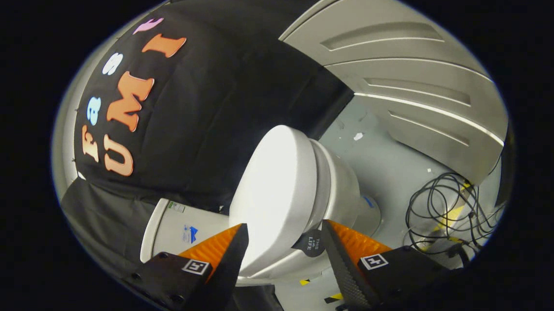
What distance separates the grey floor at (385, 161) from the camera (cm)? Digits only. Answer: 56.1
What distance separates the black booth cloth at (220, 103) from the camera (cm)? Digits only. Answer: 95.8
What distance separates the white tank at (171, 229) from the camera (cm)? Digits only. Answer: 39.1
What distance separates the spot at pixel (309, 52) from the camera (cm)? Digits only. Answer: 29.4
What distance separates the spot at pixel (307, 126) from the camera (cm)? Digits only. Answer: 130.2
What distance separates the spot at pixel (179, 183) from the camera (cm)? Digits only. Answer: 114.0
